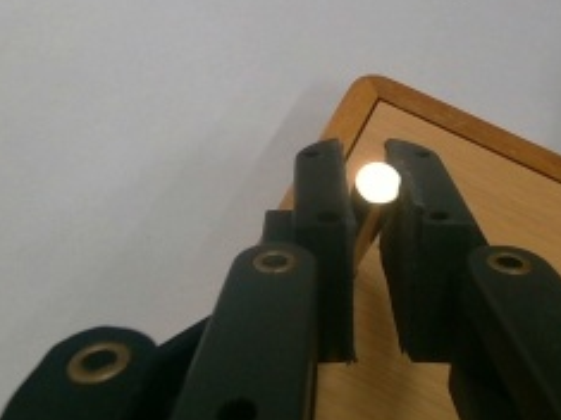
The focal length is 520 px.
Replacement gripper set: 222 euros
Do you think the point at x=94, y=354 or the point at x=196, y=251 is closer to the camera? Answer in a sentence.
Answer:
In the comparison between the point at x=94, y=354 and the point at x=196, y=251, the closer to the camera is the point at x=94, y=354.
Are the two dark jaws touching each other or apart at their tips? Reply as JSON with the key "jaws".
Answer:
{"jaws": "apart"}
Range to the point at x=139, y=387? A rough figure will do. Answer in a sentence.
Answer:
The camera is separated from the point at x=139, y=387 by 6 cm.
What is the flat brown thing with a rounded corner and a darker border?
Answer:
A wooden board or tabletop
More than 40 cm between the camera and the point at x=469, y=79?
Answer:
No.
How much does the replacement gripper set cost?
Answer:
222 euros
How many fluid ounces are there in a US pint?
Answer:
There are 16 US fluid ounces in a US pint.
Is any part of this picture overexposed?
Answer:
Yes, the small round spot between the dark fingers is so bright it looks almost pure white.
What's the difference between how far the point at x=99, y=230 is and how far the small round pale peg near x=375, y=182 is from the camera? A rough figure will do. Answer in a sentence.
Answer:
The extra depth of the point at x=99, y=230 over the small round pale peg near x=375, y=182 is 4 cm.
